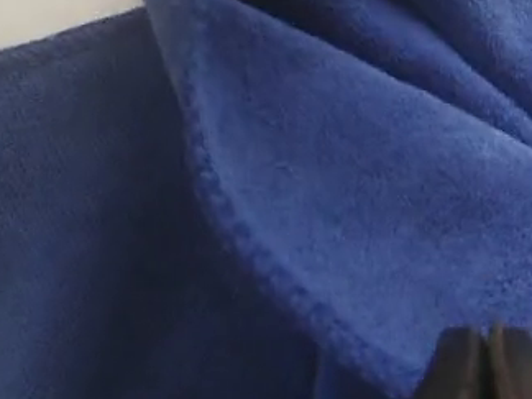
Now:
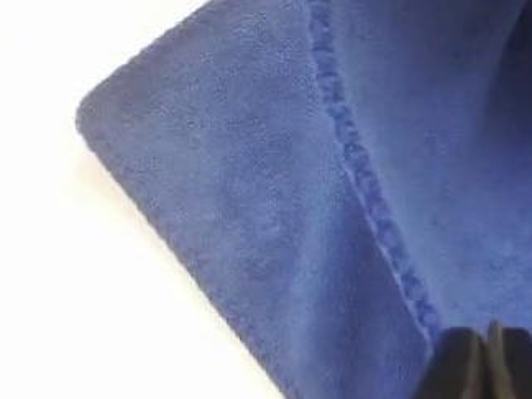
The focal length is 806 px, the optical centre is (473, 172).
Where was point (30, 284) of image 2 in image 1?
out of view
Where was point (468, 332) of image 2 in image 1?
on the gripper
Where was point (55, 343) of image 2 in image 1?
out of view
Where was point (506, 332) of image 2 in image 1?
on the gripper
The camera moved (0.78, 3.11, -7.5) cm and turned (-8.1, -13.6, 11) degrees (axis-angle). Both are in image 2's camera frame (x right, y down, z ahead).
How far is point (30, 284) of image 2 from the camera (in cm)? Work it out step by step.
Match in image 1: out of view, so can't triangulate
Estimated depth ≈ 23.8 cm
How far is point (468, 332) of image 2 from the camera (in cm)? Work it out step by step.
Match in image 1: it moves with the camera, so can't triangulate
Estimated depth ≈ 11.3 cm
